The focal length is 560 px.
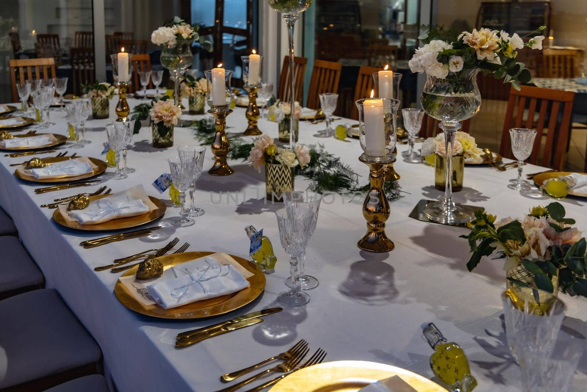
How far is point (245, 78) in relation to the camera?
2.67 meters

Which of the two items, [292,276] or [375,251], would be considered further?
[375,251]

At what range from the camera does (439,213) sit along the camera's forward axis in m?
1.62

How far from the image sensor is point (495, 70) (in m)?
1.43

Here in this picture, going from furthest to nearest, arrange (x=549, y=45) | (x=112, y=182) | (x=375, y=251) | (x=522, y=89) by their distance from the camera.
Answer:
(x=549, y=45) > (x=522, y=89) > (x=112, y=182) > (x=375, y=251)

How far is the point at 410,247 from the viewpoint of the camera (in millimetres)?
1397

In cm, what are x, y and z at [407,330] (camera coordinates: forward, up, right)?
(102, -25, 21)

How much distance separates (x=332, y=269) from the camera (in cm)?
127

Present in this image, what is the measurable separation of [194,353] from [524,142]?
1326 millimetres

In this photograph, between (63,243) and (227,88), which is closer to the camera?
(63,243)

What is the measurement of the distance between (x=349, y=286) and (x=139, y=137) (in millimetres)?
1735

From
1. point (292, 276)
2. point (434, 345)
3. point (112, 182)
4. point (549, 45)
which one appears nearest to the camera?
point (434, 345)

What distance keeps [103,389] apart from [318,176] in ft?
3.34

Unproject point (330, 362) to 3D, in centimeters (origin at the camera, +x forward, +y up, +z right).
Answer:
(88, -26, 6)

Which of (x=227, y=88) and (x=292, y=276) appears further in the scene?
(x=227, y=88)

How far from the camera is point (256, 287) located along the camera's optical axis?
44.4 inches

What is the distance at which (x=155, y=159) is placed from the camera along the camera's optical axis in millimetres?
2217

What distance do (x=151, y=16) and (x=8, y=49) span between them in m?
1.29

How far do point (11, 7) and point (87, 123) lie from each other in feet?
8.03

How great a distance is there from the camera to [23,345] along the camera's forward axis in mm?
1424

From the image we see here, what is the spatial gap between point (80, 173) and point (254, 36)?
4.13m

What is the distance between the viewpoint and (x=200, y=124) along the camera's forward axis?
277cm

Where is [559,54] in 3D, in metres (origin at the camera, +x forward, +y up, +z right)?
(3.90, 0.99, 1.86)
